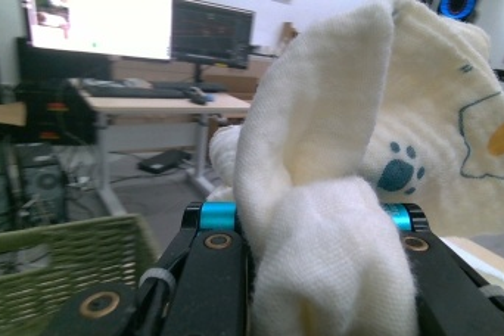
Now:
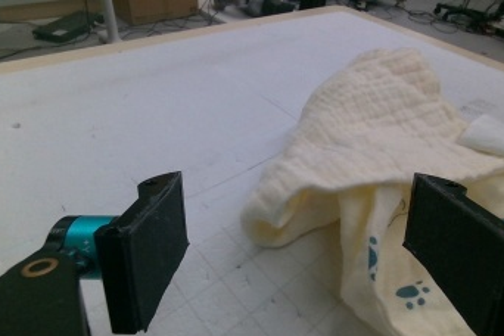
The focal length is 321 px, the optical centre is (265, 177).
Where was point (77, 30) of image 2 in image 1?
[170, 165]
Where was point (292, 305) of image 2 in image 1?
out of view
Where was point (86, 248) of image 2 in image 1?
on the gripper
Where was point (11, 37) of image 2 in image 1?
[120, 165]
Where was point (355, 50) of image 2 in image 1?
hidden
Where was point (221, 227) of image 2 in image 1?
out of view
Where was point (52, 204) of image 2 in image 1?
out of view
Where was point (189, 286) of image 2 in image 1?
out of view
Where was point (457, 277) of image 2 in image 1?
on the gripper
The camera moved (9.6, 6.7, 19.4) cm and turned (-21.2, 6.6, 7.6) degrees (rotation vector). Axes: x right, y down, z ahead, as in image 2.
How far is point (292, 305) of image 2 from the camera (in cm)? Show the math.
Match in image 1: out of view, so can't triangulate
Depth by eye ≈ 15.9 cm
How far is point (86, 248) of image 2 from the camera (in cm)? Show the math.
Match in image 1: it moves with the camera, so can't triangulate
Depth by eye ≈ 7.2 cm
